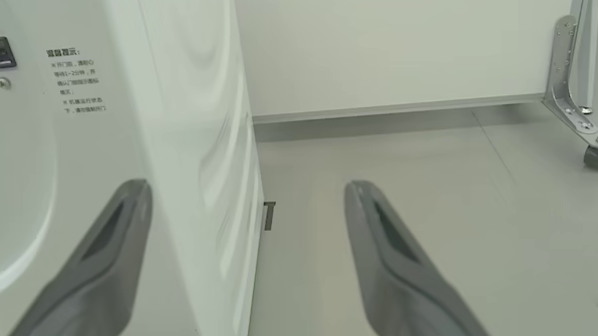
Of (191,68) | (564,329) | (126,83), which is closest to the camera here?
(126,83)

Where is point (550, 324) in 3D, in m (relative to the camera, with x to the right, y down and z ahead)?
(0.320, 0.201, 0.669)

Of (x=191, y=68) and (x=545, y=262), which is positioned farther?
(x=545, y=262)

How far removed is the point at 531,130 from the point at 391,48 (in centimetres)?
35.9

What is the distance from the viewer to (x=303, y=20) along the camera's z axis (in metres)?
0.917

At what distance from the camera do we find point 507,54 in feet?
3.181

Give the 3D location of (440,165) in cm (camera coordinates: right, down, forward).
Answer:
(27.0, -0.4, 100.0)

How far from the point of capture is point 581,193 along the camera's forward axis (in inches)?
35.21

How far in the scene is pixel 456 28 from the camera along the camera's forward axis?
3.081ft

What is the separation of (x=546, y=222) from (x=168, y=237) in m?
0.677

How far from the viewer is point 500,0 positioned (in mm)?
916

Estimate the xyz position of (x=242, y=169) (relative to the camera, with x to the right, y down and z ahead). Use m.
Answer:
(-0.085, 0.000, 0.725)

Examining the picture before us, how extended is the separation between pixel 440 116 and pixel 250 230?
0.623 metres

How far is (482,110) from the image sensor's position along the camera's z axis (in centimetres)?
118.2

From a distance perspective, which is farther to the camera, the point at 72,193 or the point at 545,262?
the point at 545,262

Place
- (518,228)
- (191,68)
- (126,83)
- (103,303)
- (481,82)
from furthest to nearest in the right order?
1. (481,82)
2. (518,228)
3. (191,68)
4. (126,83)
5. (103,303)

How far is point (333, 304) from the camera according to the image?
720 millimetres

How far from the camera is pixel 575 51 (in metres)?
0.977

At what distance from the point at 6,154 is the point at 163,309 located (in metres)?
0.185

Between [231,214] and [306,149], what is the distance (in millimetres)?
510

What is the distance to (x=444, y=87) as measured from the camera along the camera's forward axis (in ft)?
3.277

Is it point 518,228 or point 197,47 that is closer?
point 197,47

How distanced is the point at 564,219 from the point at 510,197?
0.294ft
